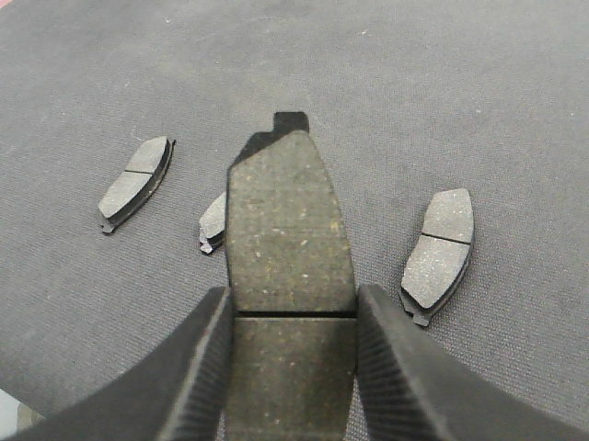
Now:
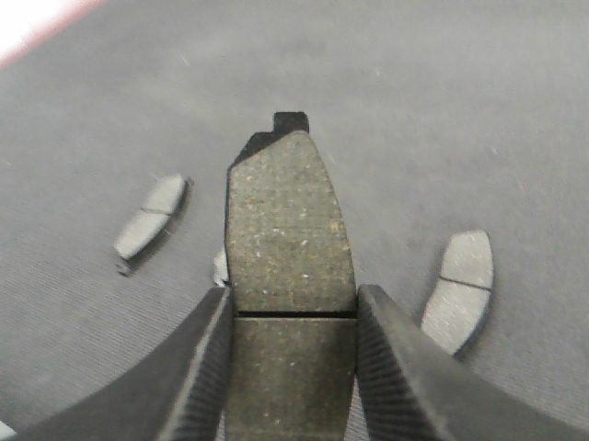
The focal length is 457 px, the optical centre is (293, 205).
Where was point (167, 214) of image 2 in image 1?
[150, 175]
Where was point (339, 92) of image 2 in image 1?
[324, 52]
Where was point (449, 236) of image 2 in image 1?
[431, 194]
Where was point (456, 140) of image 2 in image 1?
[441, 100]
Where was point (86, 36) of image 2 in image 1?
out of view
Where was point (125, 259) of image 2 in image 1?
[108, 219]
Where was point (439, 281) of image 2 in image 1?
[420, 237]
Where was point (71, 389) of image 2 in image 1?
[56, 345]
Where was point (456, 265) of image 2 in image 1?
[437, 221]
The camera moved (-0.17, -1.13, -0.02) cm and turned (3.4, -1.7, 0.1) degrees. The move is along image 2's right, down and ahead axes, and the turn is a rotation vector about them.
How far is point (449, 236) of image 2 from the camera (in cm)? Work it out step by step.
In image 1: (431, 194)
Lens distortion: small
With the camera's turn undone = (431, 194) rotated by (-3.4, 1.7, -0.1) degrees = (446, 221)
Parallax in y = 221 − 236 = -15 px
Pixels from centre = 221 − 205 = 16 px
Depth = (focal length × move down − pixels from centre × move ahead) ÷ parallax = (457 × (-1.13) − 16 × (-0.02)) ÷ (-15) = (-516.41 − (-0.32)) ÷ (-15) = -516.09 ÷ (-15) = 34.4 cm
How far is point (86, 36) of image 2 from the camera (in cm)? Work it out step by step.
In image 1: out of view, so can't triangulate
Estimated depth ≈ 77.6 cm
